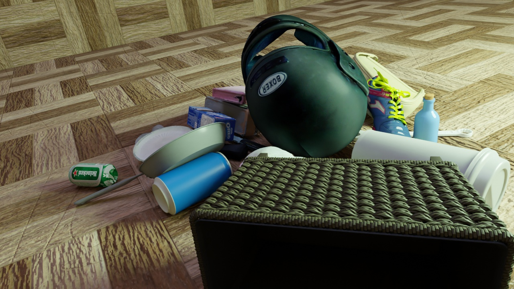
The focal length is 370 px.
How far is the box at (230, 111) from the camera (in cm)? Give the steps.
Edges: (209, 96), (255, 135)
Actual size across the view ≈ 16.6 cm
Size in pixels = sqrt((255 - 209)^2 + (135 - 96)^2) = 60 px
Distance = focal length * actual size / size in pixels = 370 * 16.6 / 60 = 102.4 cm
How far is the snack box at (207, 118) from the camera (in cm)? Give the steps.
Edges: (187, 113), (234, 130)
Actual size across the view ≈ 12.9 cm
Size in pixels = sqrt((234 - 187)^2 + (130 - 113)^2) = 50 px
Distance = focal length * actual size / size in pixels = 370 * 12.9 / 50 = 95.5 cm
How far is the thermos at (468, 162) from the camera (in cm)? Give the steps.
Edges: (359, 131), (506, 186)
Actual size across the view ≈ 26.3 cm
Size in pixels = sqrt((506 - 359)^2 + (186 - 131)^2) = 157 px
Distance = focal length * actual size / size in pixels = 370 * 26.3 / 157 = 62.0 cm
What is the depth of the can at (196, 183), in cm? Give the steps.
Edges: (156, 200), (230, 163)
Actual size across the view ≈ 16.3 cm
Size in pixels = sqrt((230 - 156)^2 + (200 - 163)^2) = 83 px
Distance = focal length * actual size / size in pixels = 370 * 16.3 / 83 = 72.7 cm
